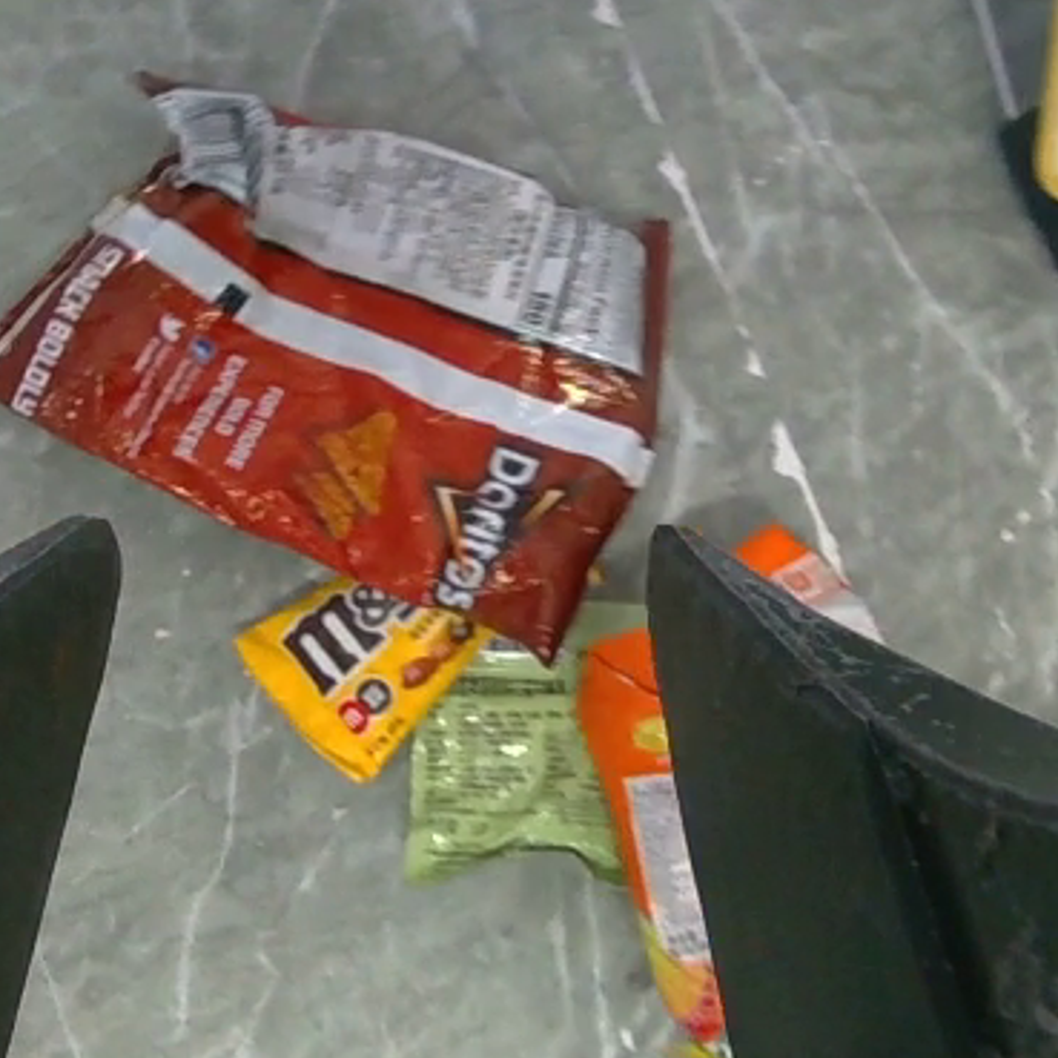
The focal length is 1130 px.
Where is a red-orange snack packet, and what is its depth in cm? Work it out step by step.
Pixel: (354, 339)
Endpoints: (89, 226), (650, 460)
Size in pixels = sqrt((650 - 89)**2 + (460 - 226)**2) = 608 px
Physical size ~ 20.9 cm
Depth = focal length * physical size / size in pixels = 1130 * 20.9 / 608 = 38.8 cm
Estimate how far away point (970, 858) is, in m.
0.063
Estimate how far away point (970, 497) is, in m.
0.433
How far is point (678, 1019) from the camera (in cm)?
35.4
